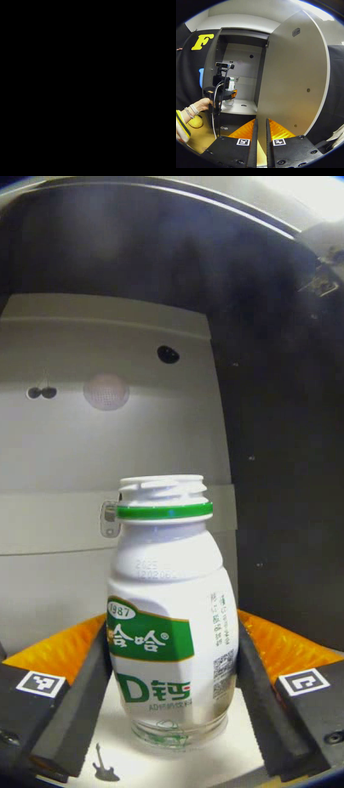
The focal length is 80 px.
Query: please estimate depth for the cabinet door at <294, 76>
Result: I'd say 6.8 inches.
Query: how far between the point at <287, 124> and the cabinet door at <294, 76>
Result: Looks like 5.7 inches.
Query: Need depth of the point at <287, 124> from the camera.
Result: I'd estimate 6.5 inches.
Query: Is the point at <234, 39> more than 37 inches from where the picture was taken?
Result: no
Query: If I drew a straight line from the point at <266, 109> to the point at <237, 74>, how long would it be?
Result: Straight line: 17.4 inches.
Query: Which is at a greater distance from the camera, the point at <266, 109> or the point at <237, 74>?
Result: The point at <237, 74> is more distant.
